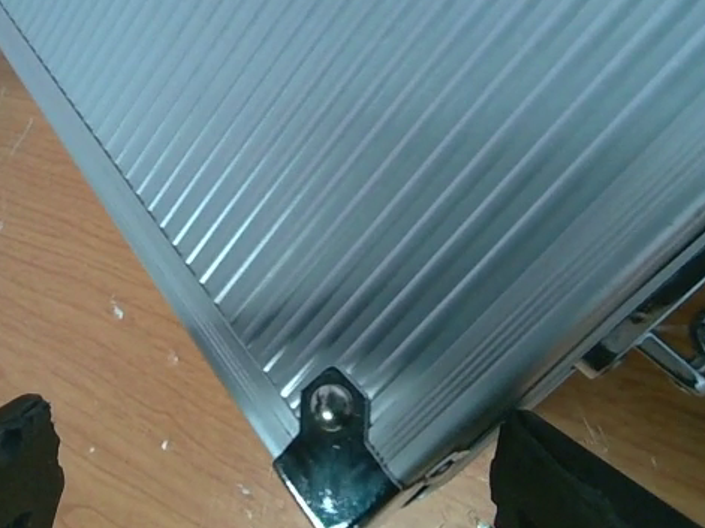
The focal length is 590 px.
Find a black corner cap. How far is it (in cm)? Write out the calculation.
Pixel: (333, 461)
Opposite edges: (301, 407), (377, 517)
Span in pixels = sqrt((377 - 301)^2 + (517 - 407)^2) = 134 px
Physical span ≈ 1.7 cm
Distance from the camera = focal length * physical span / span in pixels = 590 * 1.7 / 134 = 7.5 cm
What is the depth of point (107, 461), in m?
0.20
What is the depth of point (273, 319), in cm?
9.2
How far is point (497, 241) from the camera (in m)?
0.07
